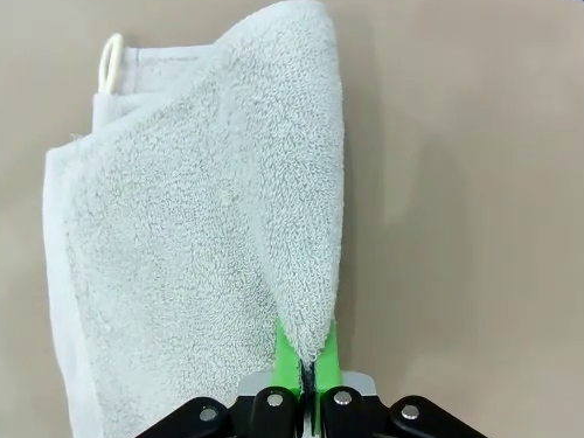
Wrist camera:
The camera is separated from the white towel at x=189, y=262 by 16.6 centimeters.
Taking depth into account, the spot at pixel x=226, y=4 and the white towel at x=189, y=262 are 14.0 centimeters apart.
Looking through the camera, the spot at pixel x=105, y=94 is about 21.1 centimeters away.
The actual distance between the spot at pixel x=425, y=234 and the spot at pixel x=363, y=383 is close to 9.4 centimeters.
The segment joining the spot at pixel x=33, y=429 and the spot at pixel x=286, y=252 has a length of 24.3 centimeters.
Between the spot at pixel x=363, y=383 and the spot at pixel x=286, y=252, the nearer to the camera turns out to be the spot at pixel x=363, y=383.
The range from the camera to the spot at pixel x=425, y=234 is 18.7 centimeters.
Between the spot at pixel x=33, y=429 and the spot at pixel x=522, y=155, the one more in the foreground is the spot at pixel x=522, y=155.
